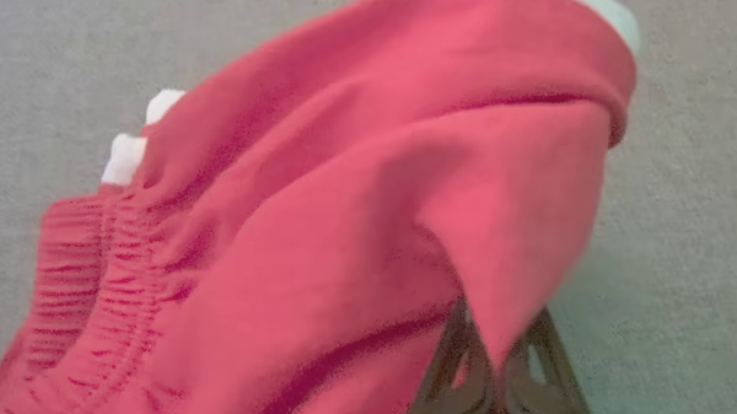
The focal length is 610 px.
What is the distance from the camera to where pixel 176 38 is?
0.888ft

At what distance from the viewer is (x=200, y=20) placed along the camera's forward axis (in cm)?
27.7

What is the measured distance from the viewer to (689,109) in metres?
0.220

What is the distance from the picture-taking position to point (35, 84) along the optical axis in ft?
0.862

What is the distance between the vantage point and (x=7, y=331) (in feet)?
0.654

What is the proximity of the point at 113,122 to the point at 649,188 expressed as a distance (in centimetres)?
19.5

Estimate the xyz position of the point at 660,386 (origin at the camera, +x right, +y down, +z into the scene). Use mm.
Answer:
(85, 53, 163)

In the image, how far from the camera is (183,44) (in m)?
0.267

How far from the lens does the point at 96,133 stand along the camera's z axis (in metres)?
0.242

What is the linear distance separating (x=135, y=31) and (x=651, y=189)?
216mm

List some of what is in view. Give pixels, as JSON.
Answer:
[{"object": "red garment", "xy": [294, 261]}]

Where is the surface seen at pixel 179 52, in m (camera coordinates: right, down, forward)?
(-0.073, -0.061, 0.264)

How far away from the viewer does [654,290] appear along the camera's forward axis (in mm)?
179
